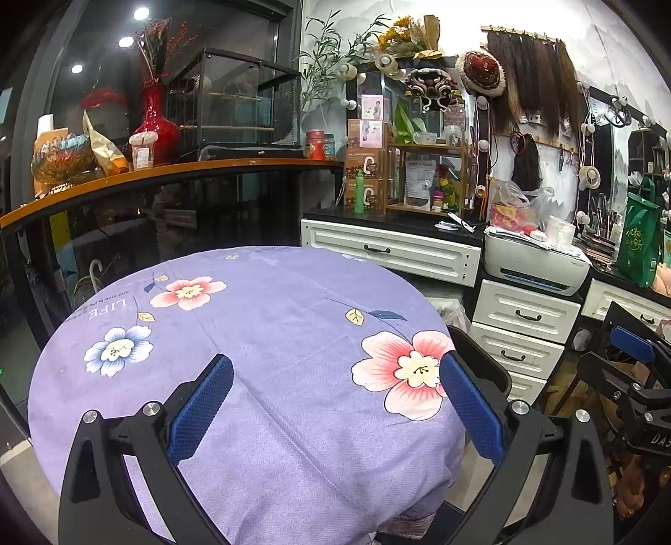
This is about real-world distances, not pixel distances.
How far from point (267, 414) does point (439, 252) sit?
81.0cm

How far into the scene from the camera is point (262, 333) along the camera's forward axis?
0.355m

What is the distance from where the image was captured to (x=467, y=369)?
0.294 feet

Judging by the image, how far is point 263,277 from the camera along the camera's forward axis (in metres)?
0.537

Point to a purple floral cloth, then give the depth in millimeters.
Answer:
(260,336), 348 millimeters

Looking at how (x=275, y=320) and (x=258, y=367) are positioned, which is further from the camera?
(x=275, y=320)

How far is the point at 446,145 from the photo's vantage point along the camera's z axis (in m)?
0.865

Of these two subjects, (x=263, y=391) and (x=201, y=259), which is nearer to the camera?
(x=263, y=391)

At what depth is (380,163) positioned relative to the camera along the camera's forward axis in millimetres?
1131

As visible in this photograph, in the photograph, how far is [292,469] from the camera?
17.0 cm

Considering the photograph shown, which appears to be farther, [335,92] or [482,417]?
[335,92]

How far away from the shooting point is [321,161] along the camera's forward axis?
1191 millimetres

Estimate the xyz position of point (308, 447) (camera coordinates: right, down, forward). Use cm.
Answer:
(-2.5, 14.7, 19.3)

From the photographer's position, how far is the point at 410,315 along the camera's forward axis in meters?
0.405

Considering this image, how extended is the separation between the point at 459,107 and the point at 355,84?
0.593 meters

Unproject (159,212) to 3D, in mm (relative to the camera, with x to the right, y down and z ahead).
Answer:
(-1627, -632, 1896)

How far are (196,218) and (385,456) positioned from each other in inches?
78.65

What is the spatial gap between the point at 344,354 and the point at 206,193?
7.008ft
